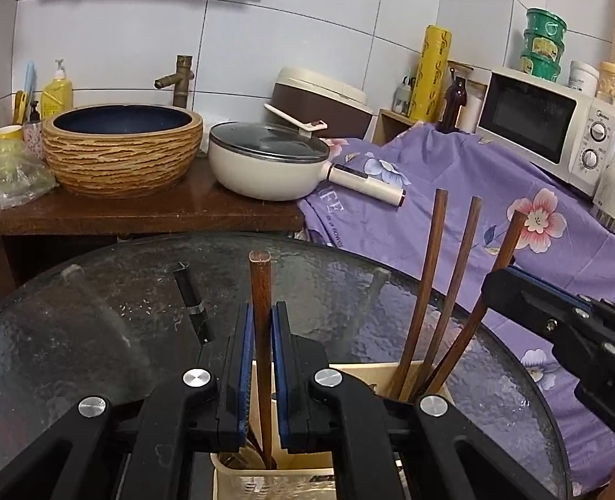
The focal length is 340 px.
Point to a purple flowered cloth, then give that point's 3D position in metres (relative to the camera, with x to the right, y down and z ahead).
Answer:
(460,195), at (0.417, -0.139, 0.851)

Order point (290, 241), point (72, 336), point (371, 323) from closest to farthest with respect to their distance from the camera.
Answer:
1. point (72, 336)
2. point (371, 323)
3. point (290, 241)

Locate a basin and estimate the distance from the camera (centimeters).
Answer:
(124, 151), 53.3 centimeters

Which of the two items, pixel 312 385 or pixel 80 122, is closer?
pixel 312 385

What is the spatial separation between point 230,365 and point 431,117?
1.192m

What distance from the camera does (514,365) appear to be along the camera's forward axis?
445 mm

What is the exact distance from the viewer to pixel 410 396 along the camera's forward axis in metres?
0.207

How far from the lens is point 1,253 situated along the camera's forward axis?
1.627 feet

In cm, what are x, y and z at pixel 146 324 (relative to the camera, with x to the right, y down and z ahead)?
(-19.6, 9.5, 37.9)

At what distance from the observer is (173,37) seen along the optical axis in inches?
30.87

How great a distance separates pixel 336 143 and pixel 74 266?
69.4 centimetres

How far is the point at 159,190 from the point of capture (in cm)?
66.5

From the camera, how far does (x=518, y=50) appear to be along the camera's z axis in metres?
0.828

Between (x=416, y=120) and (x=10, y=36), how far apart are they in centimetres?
132.5

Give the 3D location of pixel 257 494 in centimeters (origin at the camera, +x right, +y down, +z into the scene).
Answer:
(-2.3, 13.8, 15.4)

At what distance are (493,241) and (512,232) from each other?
73.0 centimetres

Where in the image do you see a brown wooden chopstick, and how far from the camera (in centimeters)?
[260, 278], 11.7 centimeters

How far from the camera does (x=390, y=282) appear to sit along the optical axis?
22.85 inches

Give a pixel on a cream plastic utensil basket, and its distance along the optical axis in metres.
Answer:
(265, 498), 0.162 metres

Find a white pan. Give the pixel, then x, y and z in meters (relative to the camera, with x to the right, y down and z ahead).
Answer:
[265,162], at (-0.081, -0.173, 0.655)

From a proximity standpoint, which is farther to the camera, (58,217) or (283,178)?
(283,178)

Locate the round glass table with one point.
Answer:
[44, 350]

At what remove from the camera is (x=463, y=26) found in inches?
38.17
